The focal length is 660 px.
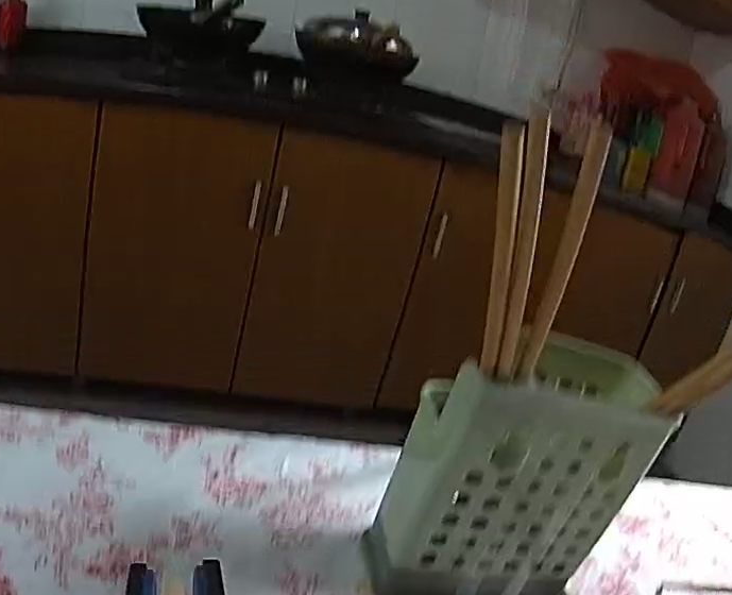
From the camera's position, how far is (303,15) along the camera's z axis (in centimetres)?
180.5

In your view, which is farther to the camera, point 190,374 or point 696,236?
point 696,236

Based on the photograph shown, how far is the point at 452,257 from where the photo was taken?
1.59 m

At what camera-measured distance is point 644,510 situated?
512 mm

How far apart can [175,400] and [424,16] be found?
135.8cm

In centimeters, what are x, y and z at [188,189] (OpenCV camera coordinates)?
(-36.4, -23.5, 134.8)

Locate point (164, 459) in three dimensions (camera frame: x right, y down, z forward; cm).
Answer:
(-12.1, 9.8, 37.4)

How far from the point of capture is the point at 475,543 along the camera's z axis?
32.7cm

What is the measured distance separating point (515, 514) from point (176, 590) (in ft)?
0.58

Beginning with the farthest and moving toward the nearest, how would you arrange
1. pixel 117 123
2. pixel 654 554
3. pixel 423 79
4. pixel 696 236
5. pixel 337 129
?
1. pixel 423 79
2. pixel 696 236
3. pixel 337 129
4. pixel 117 123
5. pixel 654 554

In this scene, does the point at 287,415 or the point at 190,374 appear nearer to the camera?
the point at 190,374

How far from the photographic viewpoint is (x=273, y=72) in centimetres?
157.4

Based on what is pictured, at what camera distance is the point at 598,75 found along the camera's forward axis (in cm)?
212.8

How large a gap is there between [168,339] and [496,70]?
1.35m

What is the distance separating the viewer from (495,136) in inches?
82.18

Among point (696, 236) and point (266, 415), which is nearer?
point (266, 415)

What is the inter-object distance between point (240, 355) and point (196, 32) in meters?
0.77

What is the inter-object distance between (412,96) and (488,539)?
181.5cm

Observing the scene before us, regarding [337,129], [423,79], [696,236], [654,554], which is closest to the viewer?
[654,554]

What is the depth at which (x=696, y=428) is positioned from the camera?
2.03 meters

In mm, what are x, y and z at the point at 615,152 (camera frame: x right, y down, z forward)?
(848, -496, 2043)

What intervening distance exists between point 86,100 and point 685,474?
2.09m

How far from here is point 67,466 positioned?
338mm
